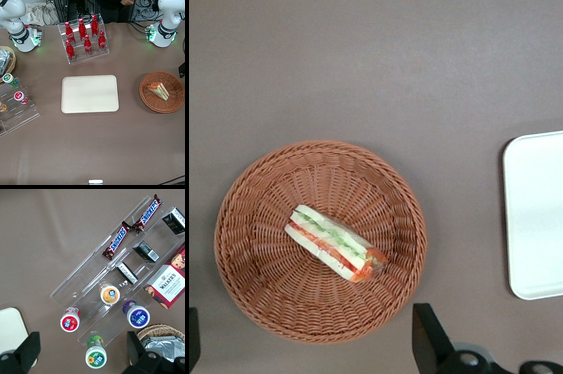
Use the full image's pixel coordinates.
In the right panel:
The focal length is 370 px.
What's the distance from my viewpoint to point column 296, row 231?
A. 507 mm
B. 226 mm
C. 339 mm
A
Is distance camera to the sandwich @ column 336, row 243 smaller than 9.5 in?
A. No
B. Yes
A
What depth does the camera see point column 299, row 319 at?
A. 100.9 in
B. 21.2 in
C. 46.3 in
B
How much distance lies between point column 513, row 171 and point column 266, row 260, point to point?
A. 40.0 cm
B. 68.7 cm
A
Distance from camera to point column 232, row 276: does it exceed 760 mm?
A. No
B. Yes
A
